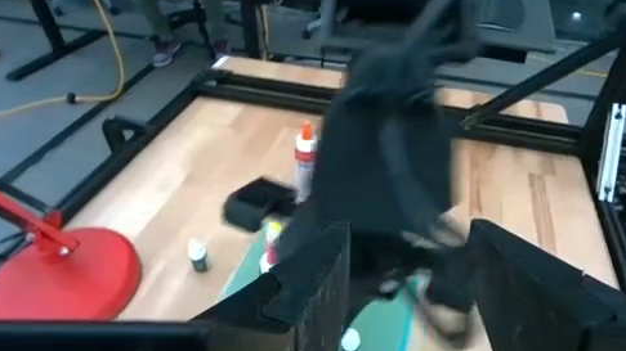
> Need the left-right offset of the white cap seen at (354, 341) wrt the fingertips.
Left 0.022 metres.
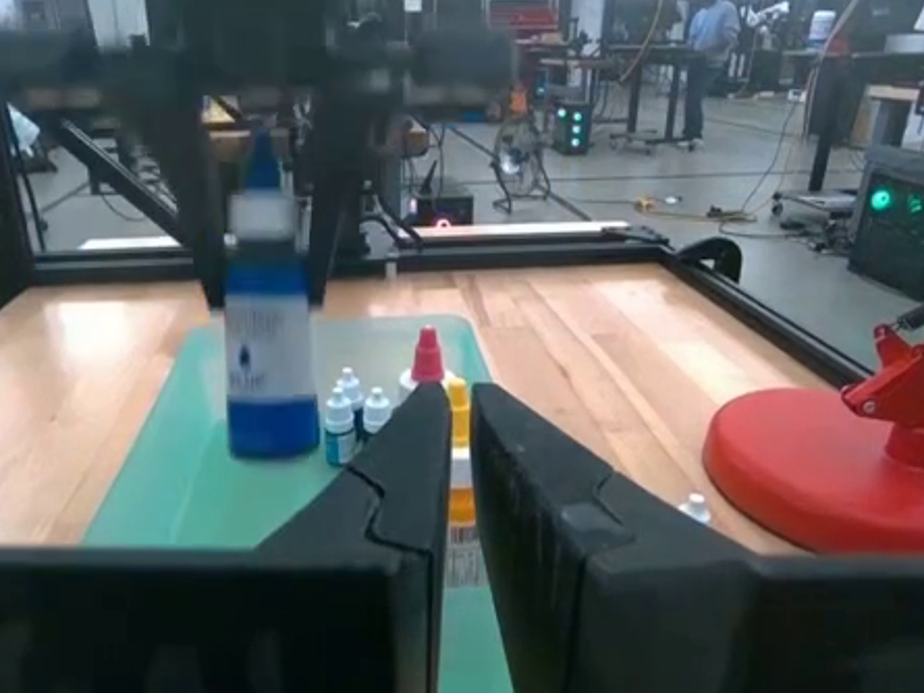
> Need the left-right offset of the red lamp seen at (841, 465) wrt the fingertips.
Right 0.235 metres.
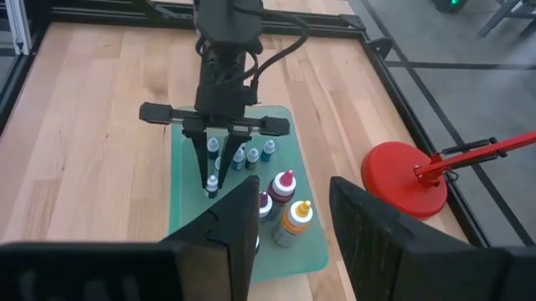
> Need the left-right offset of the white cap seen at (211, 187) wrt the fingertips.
Left 0.083 metres.
